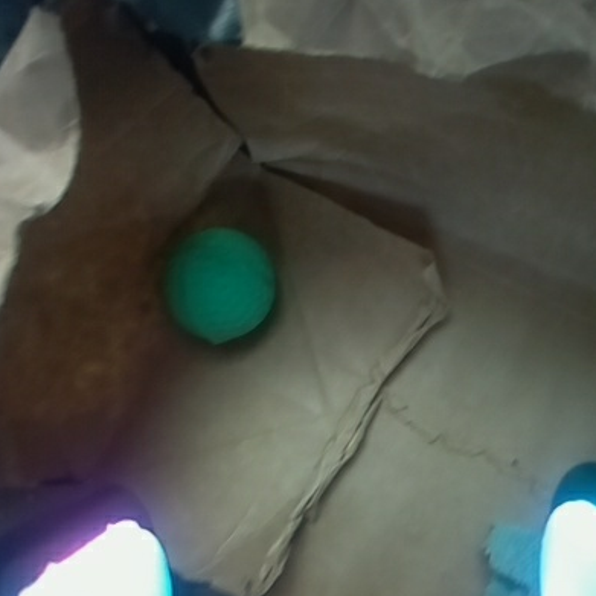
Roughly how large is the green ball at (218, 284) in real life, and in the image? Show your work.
True size ≈ 4.3 cm
Edge pixels: (168, 305), (270, 264)
Apparent size = sqrt((270 - 168)^2 + (305 - 264)^2) = 110 px
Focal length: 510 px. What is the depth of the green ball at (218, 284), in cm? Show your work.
Distance from the camera = focal length * true size / apparent size = 510 * 4.3 / 110 = 19.9 cm
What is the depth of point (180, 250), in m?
0.194
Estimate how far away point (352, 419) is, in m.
0.204
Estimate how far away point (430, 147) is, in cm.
17.7
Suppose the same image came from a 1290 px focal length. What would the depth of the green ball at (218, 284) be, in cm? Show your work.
Distance from the camera = focal length * true size / apparent size = 1290 * 4.3 / 110 = 50.4 cm
